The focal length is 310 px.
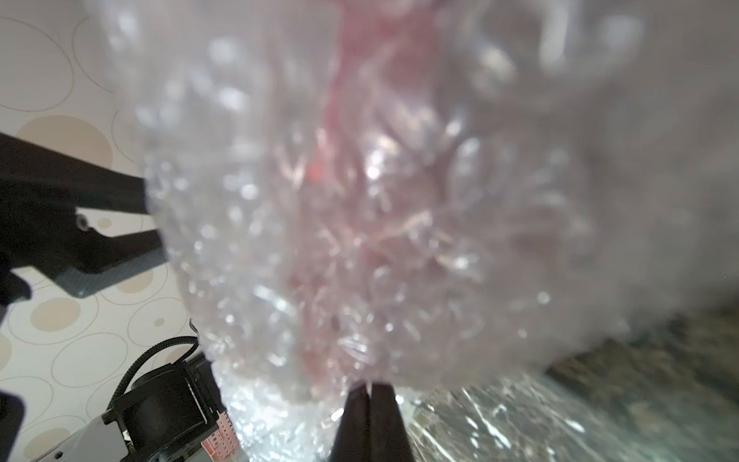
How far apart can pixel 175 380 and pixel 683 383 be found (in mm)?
441

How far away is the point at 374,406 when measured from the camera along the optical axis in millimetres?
81

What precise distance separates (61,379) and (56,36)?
1.705 feet

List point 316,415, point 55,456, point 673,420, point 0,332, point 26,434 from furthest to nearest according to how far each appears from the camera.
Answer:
point 26,434, point 0,332, point 55,456, point 316,415, point 673,420

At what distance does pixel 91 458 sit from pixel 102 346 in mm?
362

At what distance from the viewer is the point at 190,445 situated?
35.6 centimetres

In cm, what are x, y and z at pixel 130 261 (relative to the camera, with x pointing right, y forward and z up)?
(-10.1, 13.3, -1.2)

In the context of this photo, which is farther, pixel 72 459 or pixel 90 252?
pixel 72 459

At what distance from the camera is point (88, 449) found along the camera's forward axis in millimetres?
305

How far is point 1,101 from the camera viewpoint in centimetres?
40.3

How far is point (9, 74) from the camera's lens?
1.312 ft

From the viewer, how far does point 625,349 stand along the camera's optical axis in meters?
0.067

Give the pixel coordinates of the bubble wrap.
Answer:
(264,277)

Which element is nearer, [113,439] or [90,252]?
[90,252]

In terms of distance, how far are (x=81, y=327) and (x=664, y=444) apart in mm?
751

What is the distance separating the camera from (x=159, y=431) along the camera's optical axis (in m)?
0.333

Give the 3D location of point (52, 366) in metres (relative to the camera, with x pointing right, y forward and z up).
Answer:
(-0.540, 0.543, -0.213)

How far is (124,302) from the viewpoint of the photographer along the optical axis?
0.584 m
